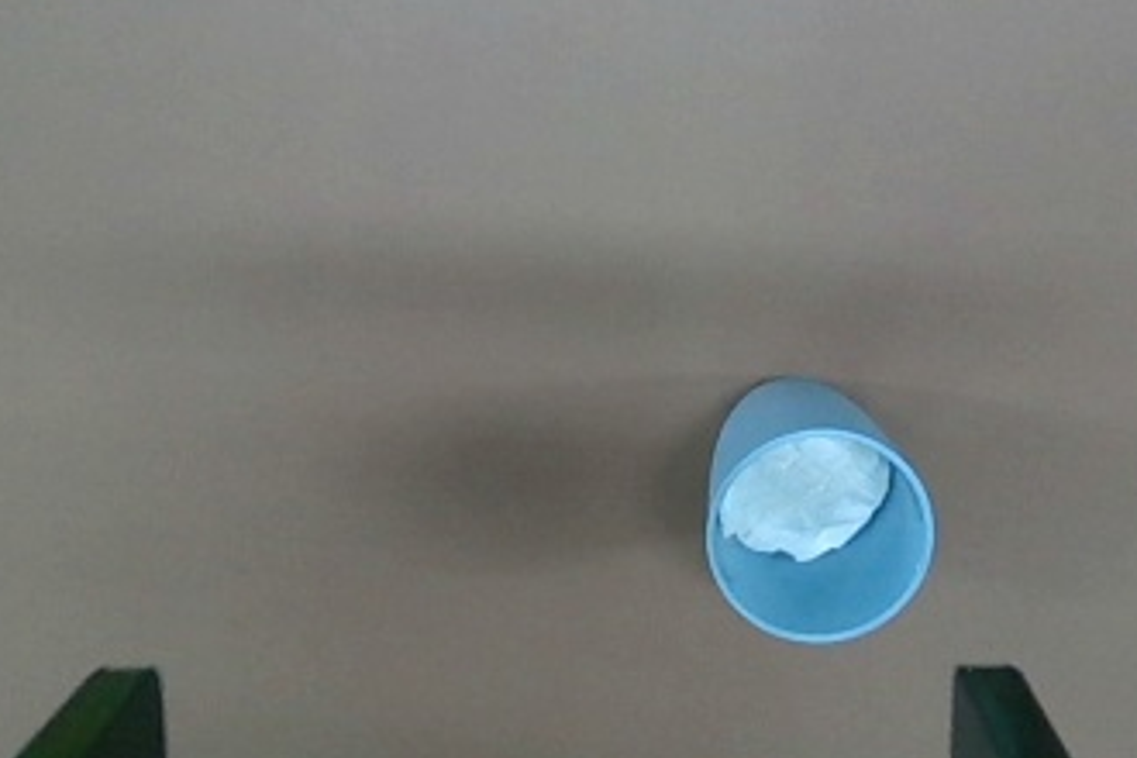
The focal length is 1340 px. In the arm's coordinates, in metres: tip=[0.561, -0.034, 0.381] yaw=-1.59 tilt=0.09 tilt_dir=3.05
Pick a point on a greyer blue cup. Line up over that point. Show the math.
Greyer blue cup: at (838, 597)
Where the gripper would land: (628, 180)
Error right in the picture ≈ 0.078 m
Error up in the picture ≈ -0.154 m
Picture right, in the arm's axes = (cos(yaw), sin(yaw)) = (cos(-1.59), sin(-1.59)) = (-0.019, -1.000)
Picture up, in the arm's axes = (-sin(yaw), cos(yaw)) = (1.000, -0.019)
Move = error right * picture right + error up * picture up = 0.078 * (-0.019, -1.000) + (-0.154) * (1.000, -0.019) = (-0.155, -0.075) m
Target = tip + move = (0.561, -0.034) + (-0.155, -0.075) = (0.406, -0.109) m
Distance to move = sqrt((-0.155)^2 + (-0.075)^2) = 0.172 m
Lined up to begin with (within 0.02 m)? 0.172 >= 0.02, so no
